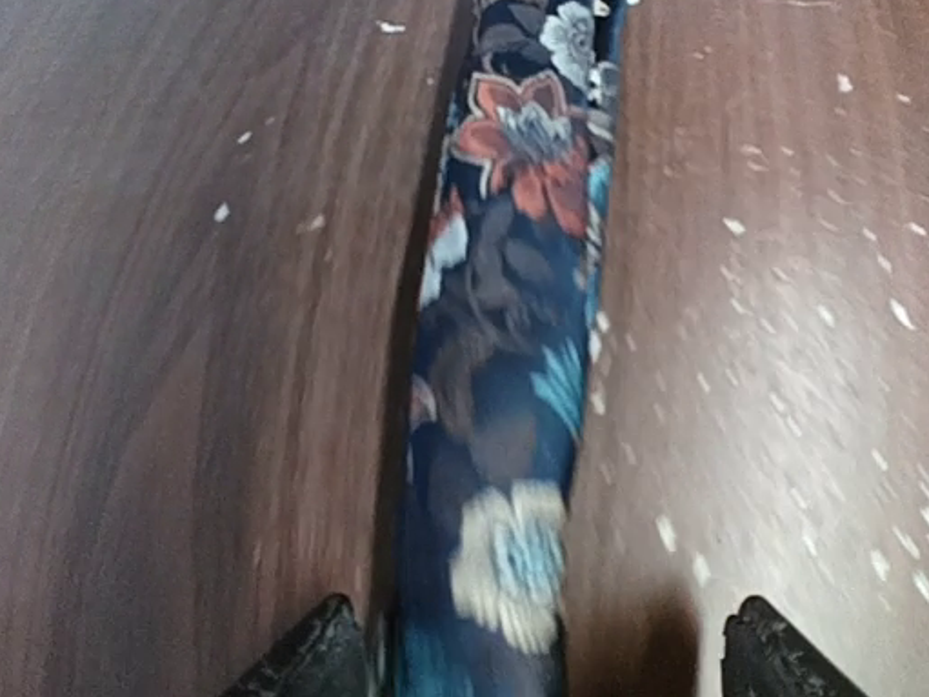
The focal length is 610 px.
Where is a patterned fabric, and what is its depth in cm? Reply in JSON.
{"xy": [524, 182], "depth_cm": 11.3}
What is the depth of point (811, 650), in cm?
7.1
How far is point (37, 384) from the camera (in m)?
0.116
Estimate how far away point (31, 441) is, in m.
0.111
